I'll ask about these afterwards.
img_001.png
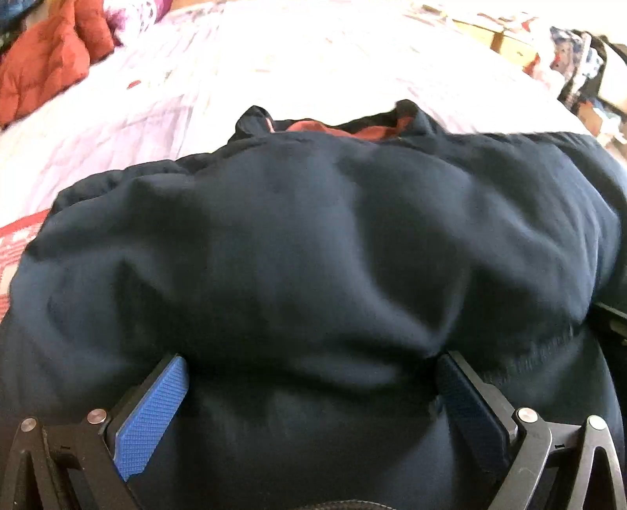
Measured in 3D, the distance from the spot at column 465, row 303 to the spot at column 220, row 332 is 4 inches.
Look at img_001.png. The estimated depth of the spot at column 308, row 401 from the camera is 3 inches.
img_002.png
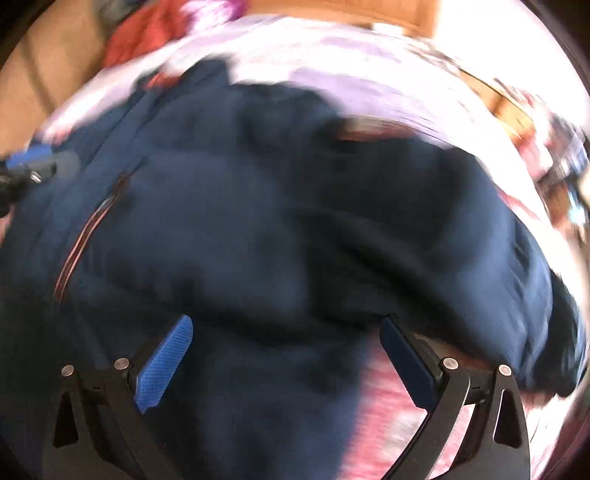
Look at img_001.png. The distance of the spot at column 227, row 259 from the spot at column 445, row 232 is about 3 inches.
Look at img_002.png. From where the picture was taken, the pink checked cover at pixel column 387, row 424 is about 4 inches away.
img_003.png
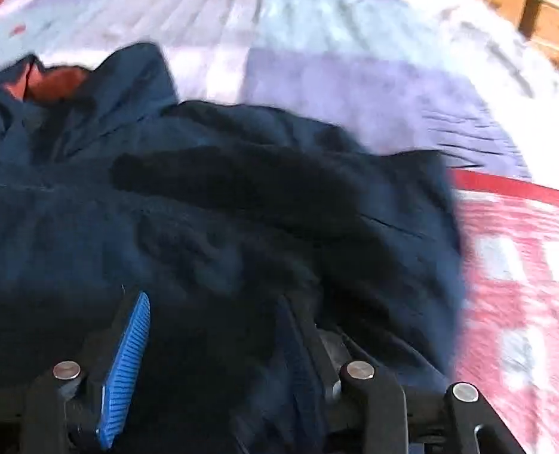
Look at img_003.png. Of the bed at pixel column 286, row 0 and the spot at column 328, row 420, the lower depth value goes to the spot at column 328, row 420.
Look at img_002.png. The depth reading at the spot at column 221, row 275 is 5 inches.
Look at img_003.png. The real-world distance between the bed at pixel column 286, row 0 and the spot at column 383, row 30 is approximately 8 inches.
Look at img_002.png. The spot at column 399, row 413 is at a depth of 4 inches.
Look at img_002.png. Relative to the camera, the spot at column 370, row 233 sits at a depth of 5 inches.
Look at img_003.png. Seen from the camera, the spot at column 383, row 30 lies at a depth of 20 inches.
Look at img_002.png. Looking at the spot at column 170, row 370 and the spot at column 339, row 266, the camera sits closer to the spot at column 170, row 370.
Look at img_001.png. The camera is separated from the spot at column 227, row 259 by 3 inches.
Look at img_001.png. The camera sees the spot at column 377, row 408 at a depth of 3 inches.
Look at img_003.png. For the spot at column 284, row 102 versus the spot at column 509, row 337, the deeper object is the spot at column 284, row 102.
